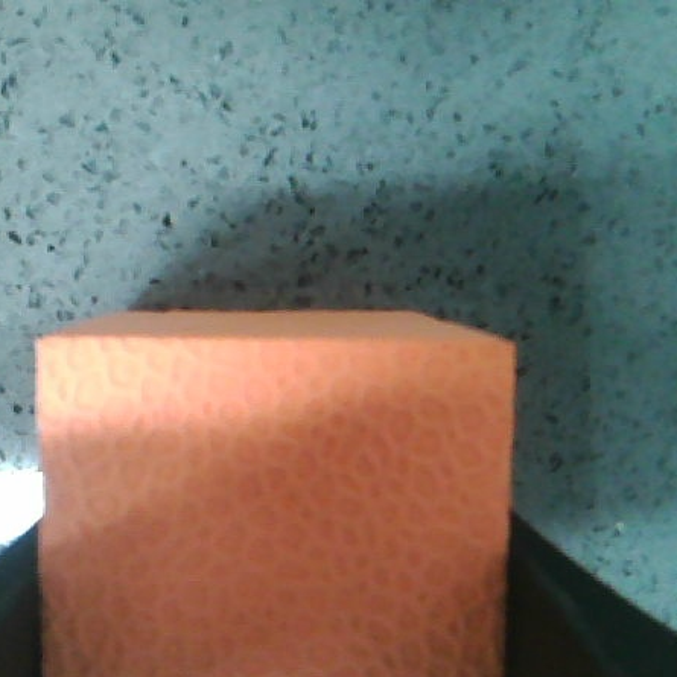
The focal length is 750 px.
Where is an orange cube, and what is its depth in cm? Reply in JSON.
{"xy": [276, 524], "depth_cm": 9.3}
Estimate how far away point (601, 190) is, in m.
0.153
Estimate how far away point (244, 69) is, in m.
0.148
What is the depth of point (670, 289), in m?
0.155
